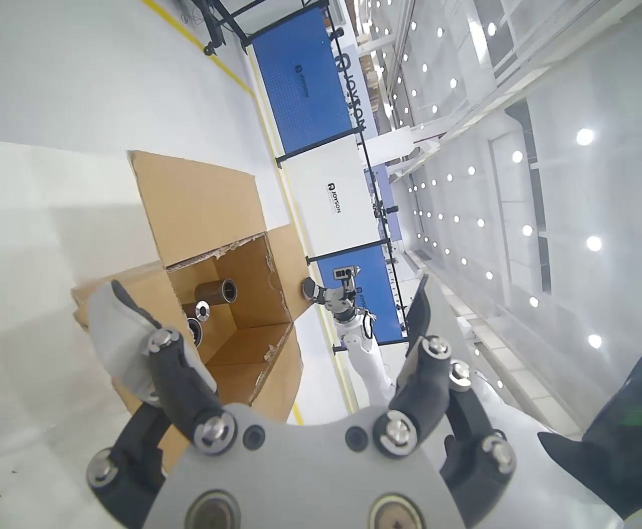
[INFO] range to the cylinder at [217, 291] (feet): 1.6
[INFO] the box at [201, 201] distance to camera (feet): 1.0
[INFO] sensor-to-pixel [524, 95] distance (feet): 12.5
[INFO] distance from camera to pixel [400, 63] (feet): 20.1
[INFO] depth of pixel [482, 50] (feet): 12.8
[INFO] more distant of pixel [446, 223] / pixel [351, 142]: pixel [446, 223]
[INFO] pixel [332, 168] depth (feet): 9.7
